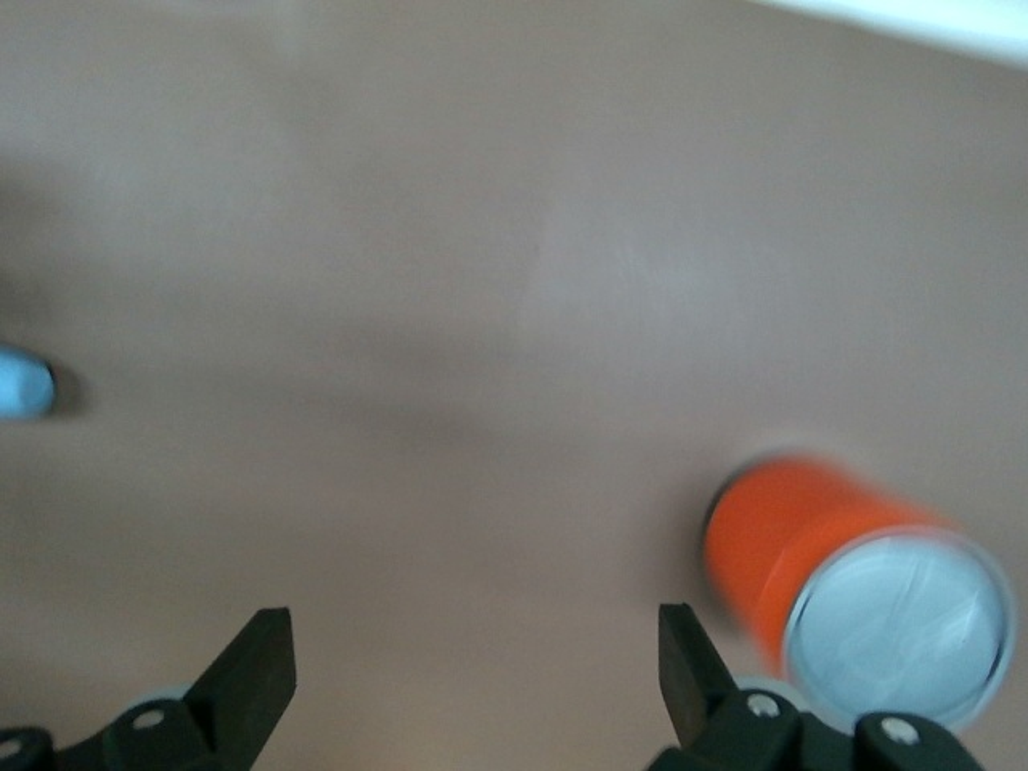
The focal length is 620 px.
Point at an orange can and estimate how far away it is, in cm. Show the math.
Pixel: (864, 598)
Edges: (780, 675), (931, 511)
Size in the image = √((931 - 780)² + (675 - 511)²) = 223 px
True size ≈ 17.2 cm
Distance = focal length · true size / size in the image = 620 · 17.2 / 223 = 47.8 cm
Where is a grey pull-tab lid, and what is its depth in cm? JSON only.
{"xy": [901, 625], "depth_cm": 46.4}
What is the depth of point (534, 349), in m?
0.642
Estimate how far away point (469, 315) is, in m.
0.640
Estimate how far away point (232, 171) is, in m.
0.628
